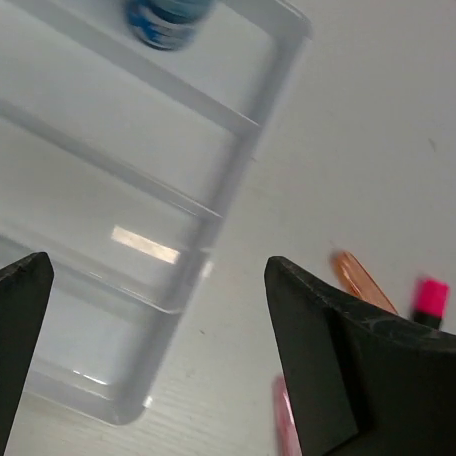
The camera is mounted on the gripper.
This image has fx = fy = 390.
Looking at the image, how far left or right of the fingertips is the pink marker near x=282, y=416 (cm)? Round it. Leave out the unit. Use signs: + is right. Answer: 10
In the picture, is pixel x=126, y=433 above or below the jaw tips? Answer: below
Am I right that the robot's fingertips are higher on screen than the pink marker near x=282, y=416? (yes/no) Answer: yes
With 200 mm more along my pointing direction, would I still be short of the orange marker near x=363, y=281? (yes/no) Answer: no
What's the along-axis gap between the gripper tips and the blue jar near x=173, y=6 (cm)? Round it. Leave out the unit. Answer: 20
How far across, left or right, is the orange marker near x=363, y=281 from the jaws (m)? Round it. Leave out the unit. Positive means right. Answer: 0.18
